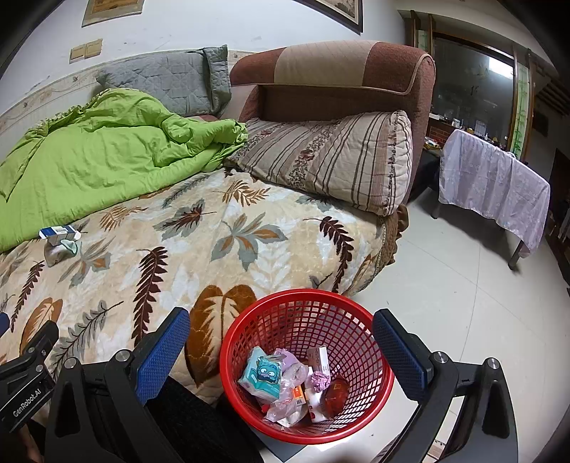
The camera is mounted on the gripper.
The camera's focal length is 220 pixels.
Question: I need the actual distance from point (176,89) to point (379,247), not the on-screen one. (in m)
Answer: ~1.035 metres

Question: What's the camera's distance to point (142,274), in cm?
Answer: ~31.6 centimetres

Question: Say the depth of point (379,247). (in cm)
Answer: ~52.8 centimetres

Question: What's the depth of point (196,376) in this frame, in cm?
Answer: ~25.2 centimetres

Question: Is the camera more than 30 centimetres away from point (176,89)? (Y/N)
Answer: Y

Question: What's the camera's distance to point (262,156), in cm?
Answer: ~67.4 centimetres

